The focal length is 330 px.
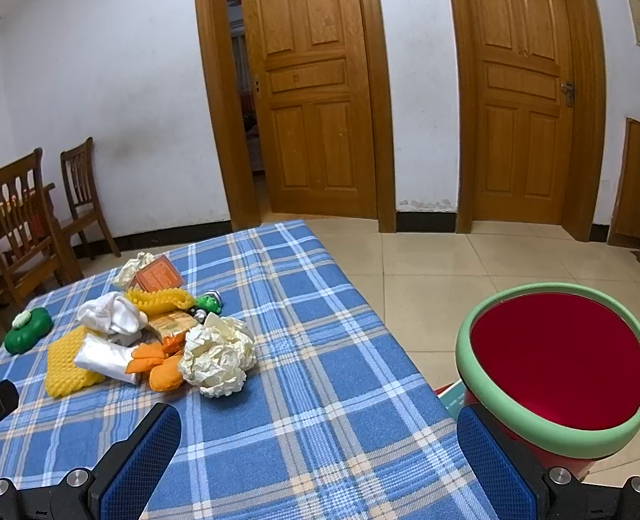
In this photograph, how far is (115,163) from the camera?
1.876 metres

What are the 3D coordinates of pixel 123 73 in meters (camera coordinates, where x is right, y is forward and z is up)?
(-1.225, 1.585, 1.253)

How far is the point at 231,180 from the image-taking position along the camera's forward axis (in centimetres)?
187.8

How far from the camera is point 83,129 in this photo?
5.777 ft

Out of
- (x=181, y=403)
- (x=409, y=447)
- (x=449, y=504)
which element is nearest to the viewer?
(x=449, y=504)

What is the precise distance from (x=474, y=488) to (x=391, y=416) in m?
0.079

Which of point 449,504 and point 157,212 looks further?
point 157,212

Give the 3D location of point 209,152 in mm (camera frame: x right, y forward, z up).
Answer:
(-645, 1809, 656)

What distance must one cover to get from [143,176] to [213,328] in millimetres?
2086

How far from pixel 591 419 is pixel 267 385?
448 mm

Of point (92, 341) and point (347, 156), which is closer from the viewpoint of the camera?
point (92, 341)

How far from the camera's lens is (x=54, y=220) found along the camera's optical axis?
1278 mm

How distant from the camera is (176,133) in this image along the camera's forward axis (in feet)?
5.796

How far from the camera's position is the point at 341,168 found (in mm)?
2024

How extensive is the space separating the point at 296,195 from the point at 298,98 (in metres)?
0.667

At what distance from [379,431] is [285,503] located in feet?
0.262

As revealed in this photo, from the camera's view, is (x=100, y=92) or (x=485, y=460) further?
(x=100, y=92)

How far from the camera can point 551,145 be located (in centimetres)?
166.3

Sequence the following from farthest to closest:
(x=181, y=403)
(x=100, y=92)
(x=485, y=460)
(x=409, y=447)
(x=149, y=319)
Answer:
(x=100, y=92) → (x=149, y=319) → (x=181, y=403) → (x=409, y=447) → (x=485, y=460)

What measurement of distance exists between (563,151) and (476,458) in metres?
2.361

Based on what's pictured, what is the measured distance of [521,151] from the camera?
172.7cm

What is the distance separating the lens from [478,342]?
35.5 cm

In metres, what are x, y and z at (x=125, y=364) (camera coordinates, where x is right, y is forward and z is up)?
(-0.178, 0.251, -0.089)
